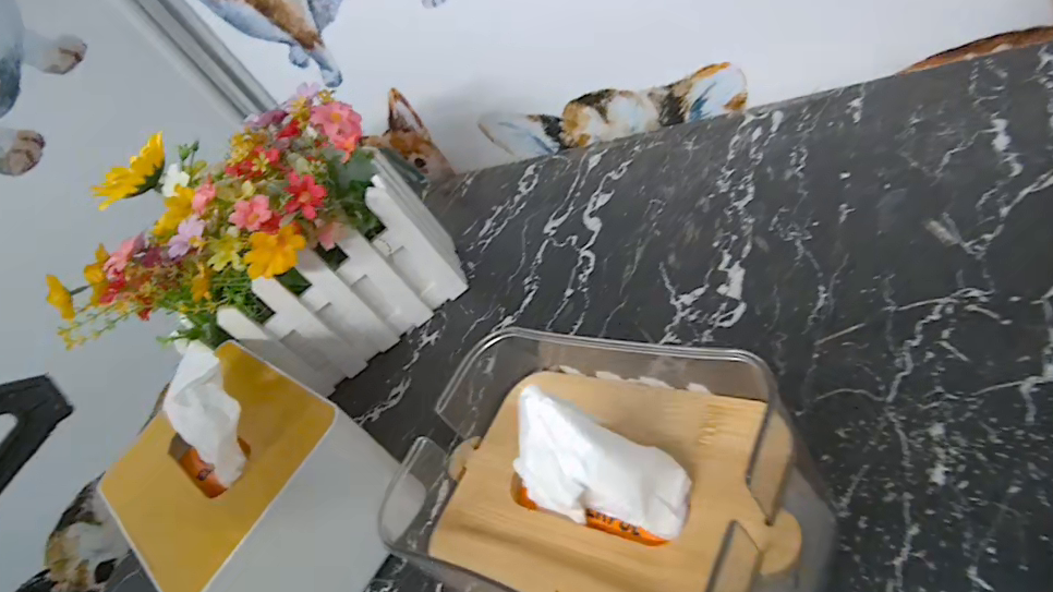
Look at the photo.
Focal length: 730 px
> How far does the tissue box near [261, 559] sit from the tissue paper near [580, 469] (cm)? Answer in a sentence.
The straight-line distance between the tissue paper near [580, 469] and the tissue box near [261, 559] is 23.9 centimeters.
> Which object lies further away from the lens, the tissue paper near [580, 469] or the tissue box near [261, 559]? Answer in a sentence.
Checking the tissue paper near [580, 469] against the tissue box near [261, 559], the farther from the camera turns out to be the tissue box.
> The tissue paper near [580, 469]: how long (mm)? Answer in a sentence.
The overall length of the tissue paper near [580, 469] works out to 79 millimeters.
